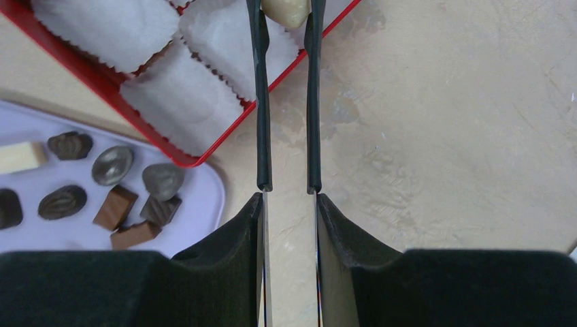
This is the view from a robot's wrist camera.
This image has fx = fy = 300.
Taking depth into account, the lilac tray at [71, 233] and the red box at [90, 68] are 146 mm apart.
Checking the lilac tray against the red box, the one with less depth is the red box.
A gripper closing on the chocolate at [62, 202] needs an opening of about 23 mm.
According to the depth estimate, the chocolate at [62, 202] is 240 mm from the camera.
